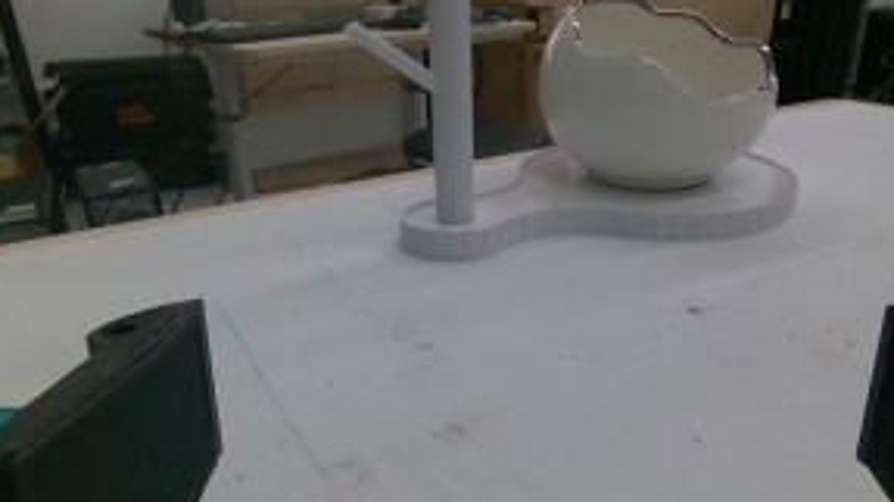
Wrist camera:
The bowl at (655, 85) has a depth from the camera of 34.5 cm.
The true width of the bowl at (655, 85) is 12.5 cm.
